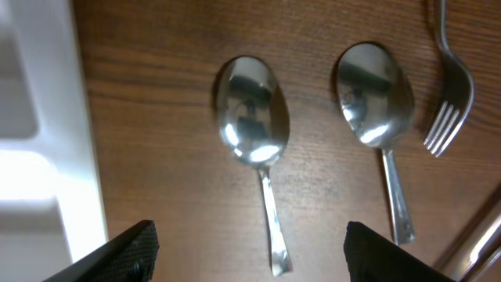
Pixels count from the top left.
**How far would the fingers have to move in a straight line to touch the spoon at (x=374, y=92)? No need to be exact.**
Approximately 0.12m.

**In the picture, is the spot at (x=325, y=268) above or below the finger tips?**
Below.

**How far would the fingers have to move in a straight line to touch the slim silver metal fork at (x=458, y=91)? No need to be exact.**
Approximately 0.18m.

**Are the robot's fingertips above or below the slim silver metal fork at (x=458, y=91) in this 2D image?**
Below.

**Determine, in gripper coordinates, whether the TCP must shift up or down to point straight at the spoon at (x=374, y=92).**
Up.

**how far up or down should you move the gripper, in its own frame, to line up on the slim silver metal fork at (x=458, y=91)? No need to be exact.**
0.03m up.

